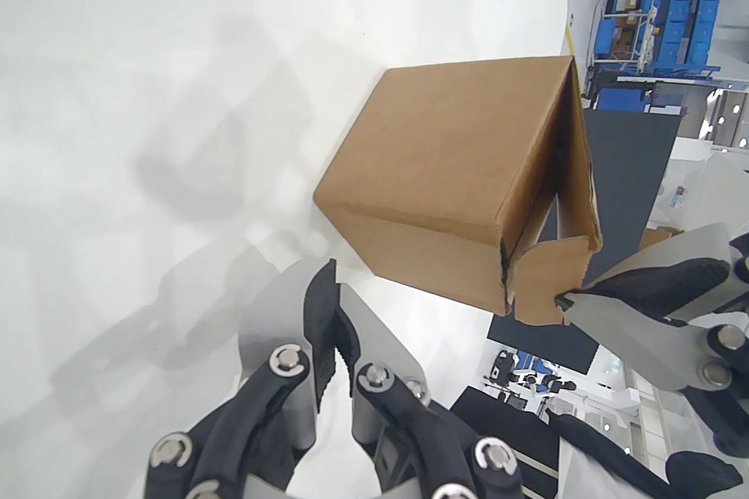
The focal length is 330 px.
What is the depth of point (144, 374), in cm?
10.8
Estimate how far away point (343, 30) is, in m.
0.14
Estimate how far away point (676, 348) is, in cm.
10.1
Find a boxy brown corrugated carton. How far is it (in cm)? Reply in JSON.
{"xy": [452, 165], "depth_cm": 12.0}
